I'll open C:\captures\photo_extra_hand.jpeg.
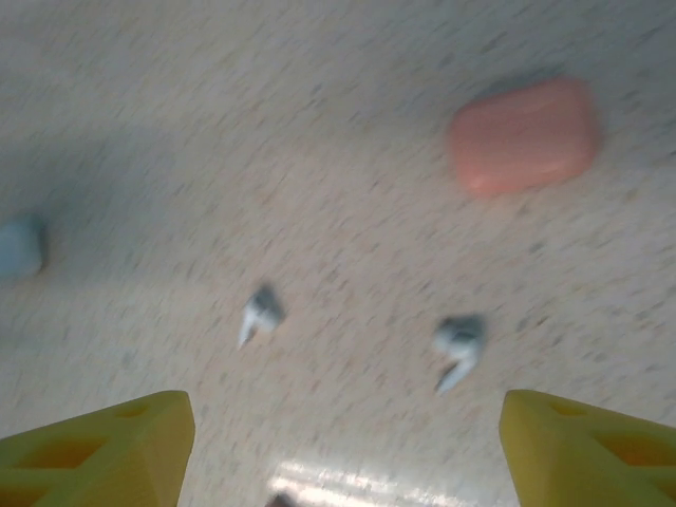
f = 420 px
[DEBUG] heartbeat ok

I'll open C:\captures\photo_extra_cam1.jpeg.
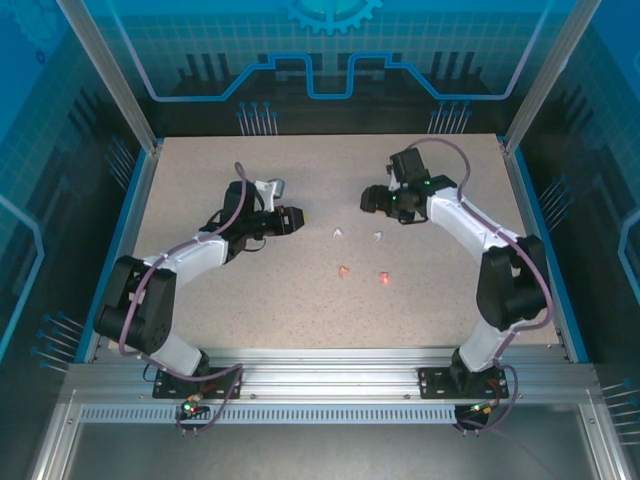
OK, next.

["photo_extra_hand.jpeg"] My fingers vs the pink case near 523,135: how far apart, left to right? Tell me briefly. 7.7 centimeters right or so.
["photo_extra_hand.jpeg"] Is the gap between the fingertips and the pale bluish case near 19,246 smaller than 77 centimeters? yep
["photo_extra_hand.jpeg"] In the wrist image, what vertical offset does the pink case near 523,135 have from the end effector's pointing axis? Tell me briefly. About 4.1 centimeters up.
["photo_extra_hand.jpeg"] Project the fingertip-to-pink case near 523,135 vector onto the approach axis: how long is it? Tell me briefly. Roughly 11.3 centimeters.
